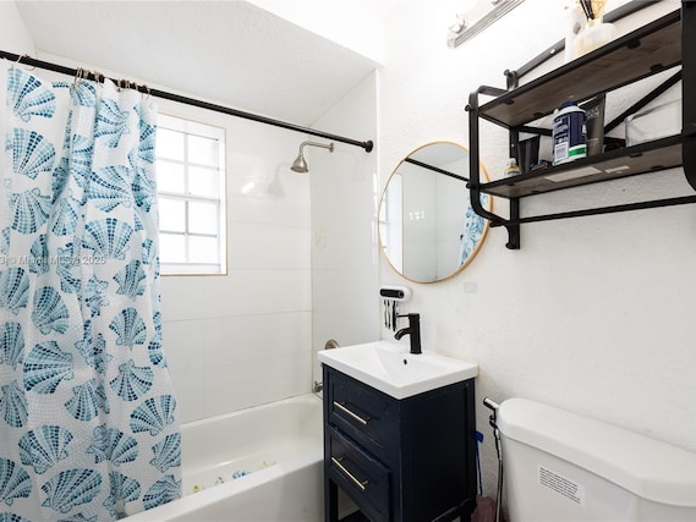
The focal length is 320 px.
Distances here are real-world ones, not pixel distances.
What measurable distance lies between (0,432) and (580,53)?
2.10m

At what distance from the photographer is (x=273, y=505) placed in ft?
4.36

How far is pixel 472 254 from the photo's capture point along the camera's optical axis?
48.8 inches

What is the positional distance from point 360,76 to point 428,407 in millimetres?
1711

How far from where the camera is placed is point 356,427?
1.18m

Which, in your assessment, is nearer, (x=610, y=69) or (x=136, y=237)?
(x=610, y=69)

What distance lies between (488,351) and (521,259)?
1.18 feet

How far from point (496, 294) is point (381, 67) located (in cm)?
131

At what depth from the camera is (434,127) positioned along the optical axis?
1.41 m

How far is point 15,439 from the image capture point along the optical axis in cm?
106

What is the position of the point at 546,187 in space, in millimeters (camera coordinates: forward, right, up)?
(982, 597, 221)

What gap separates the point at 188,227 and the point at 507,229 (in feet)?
5.96

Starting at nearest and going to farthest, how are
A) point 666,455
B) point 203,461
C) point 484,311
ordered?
point 666,455
point 484,311
point 203,461

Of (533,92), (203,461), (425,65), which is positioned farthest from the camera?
(203,461)

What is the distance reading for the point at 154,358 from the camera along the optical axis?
4.17 feet

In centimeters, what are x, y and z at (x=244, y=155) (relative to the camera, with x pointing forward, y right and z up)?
(215, -71, 71)

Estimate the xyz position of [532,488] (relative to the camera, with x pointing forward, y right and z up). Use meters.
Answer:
(0.83, 0.47, -0.58)

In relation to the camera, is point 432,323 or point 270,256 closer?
point 432,323

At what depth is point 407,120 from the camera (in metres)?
1.55

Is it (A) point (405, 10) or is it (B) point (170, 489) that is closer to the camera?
(B) point (170, 489)

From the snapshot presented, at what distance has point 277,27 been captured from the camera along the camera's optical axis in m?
1.45

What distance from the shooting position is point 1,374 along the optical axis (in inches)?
42.2

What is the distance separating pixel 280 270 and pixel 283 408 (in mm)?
956
